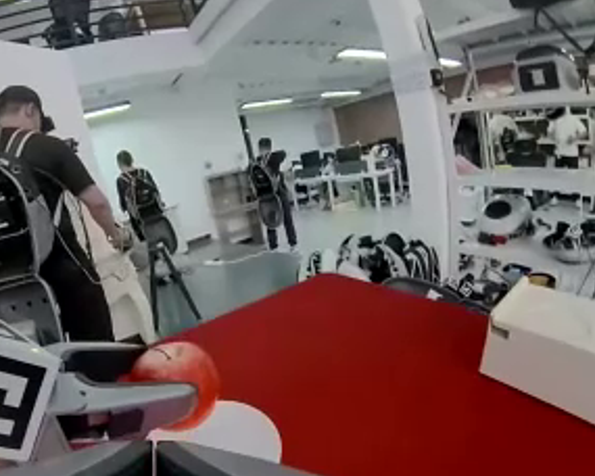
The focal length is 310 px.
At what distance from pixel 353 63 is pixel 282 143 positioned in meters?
1.950

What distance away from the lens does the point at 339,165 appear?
6311mm

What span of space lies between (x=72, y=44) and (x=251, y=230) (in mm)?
3772

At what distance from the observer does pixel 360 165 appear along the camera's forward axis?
6.234m

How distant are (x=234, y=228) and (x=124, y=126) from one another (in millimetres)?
2342

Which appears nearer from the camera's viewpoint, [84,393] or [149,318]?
[84,393]

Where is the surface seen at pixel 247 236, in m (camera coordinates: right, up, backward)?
(-0.815, 0.028, -5.346)

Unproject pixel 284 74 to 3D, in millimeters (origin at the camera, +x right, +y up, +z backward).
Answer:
(-70, 2870, -5591)

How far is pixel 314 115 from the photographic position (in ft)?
21.326

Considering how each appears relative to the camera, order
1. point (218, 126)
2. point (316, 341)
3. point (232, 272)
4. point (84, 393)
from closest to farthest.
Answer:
point (84, 393) < point (316, 341) < point (232, 272) < point (218, 126)

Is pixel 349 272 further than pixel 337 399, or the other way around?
pixel 349 272

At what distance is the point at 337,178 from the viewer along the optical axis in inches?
246.55

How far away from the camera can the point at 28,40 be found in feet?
8.306

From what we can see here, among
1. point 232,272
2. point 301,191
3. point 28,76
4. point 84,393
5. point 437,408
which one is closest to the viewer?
point 84,393

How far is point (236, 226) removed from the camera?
17.063 feet

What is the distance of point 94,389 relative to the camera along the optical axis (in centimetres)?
15.5

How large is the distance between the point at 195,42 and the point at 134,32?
29.29 inches

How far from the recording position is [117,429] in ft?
0.518

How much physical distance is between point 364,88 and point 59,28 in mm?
5283

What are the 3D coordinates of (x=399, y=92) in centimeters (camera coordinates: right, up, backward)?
(67.8, 90.1, -208.1)

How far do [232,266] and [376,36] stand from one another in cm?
418.2

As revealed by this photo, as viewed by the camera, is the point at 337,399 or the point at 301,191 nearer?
the point at 337,399

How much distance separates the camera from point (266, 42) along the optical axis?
13.592 ft
